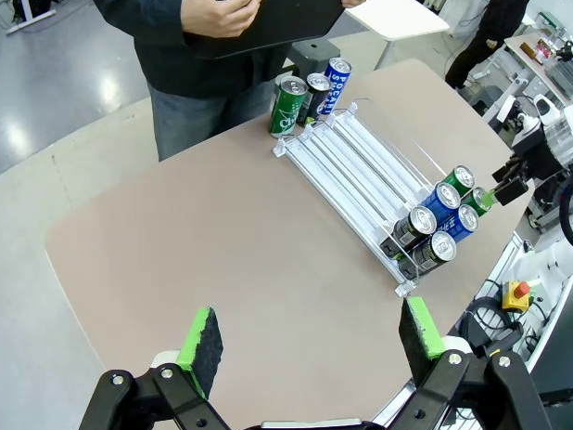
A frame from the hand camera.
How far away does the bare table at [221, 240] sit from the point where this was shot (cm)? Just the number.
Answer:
56.3
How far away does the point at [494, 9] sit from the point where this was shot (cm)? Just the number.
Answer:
156.4
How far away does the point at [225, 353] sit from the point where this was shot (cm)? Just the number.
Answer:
48.2
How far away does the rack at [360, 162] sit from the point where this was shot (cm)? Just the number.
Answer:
70.8
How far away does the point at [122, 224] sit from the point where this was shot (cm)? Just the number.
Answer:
53.3
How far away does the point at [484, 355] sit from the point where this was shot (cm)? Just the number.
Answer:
68.2
